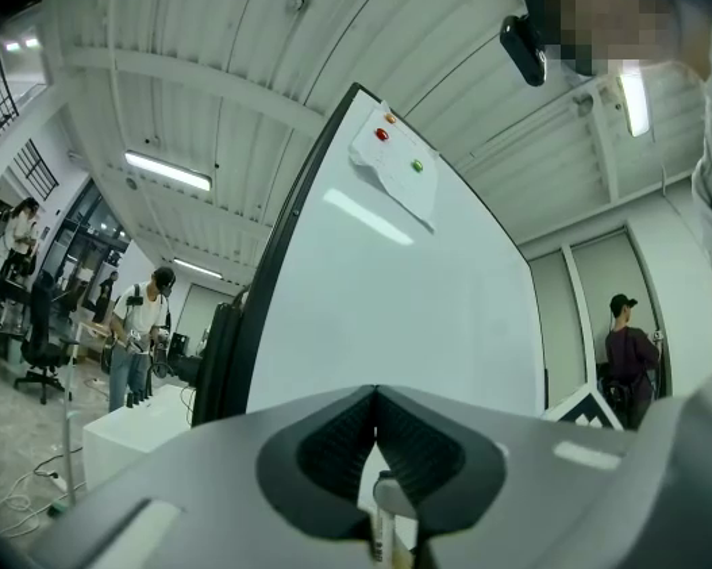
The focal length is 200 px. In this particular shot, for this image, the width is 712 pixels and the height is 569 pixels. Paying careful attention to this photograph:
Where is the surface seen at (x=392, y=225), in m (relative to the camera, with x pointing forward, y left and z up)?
(0.292, -0.053, 0.089)

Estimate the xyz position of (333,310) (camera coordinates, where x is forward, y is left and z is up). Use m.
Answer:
(0.206, 0.024, -0.026)

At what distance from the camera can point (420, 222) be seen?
337mm

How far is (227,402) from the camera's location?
0.129 metres

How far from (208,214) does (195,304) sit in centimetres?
346.7

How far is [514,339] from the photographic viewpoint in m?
0.480

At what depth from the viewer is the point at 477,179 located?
1.553m

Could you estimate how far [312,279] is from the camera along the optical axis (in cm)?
20.2

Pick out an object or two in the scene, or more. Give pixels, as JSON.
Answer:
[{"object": "marker", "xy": [384, 519]}]

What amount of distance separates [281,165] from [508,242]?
2.055 meters

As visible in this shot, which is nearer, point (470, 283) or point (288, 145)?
point (470, 283)

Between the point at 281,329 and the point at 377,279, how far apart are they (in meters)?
0.128

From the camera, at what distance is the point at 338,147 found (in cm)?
27.1

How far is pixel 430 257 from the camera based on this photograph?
12.80 inches

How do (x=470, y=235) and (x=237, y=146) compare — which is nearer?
(x=470, y=235)

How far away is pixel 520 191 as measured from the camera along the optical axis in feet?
4.909

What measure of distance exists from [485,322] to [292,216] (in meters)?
0.424

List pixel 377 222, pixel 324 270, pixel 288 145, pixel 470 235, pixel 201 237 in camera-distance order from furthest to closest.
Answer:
pixel 201 237
pixel 288 145
pixel 470 235
pixel 377 222
pixel 324 270
